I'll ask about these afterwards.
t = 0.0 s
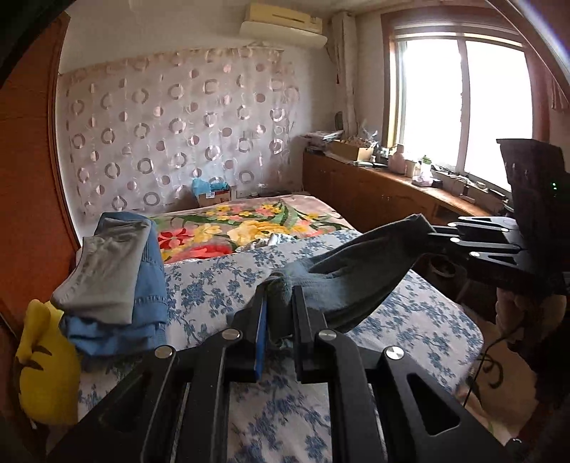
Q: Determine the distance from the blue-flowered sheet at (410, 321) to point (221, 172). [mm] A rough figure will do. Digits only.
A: 1936
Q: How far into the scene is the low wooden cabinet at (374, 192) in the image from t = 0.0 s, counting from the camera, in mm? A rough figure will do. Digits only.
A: 1541
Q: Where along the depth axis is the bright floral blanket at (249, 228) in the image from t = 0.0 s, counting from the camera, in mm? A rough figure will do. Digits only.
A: 1129
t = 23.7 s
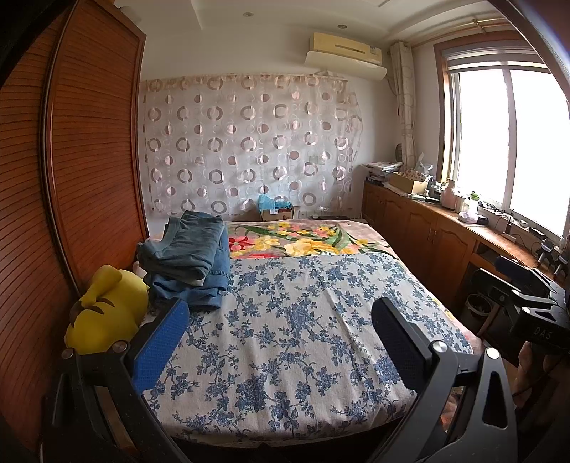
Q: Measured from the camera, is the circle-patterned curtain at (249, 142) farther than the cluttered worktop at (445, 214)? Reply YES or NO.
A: YES
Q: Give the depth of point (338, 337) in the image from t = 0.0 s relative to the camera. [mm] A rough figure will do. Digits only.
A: 73
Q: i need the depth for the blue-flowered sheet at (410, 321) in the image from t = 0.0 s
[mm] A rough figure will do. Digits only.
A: 317
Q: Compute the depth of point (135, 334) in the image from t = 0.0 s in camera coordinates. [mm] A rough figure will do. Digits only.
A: 220
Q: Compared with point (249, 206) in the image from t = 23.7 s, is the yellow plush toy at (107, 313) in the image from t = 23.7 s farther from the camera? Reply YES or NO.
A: NO
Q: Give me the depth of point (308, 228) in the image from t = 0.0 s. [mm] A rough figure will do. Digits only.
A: 1159
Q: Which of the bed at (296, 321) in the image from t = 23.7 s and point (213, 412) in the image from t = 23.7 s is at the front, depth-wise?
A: point (213, 412) in the image from t = 23.7 s
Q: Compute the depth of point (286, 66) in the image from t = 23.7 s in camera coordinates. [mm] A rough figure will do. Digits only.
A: 1631
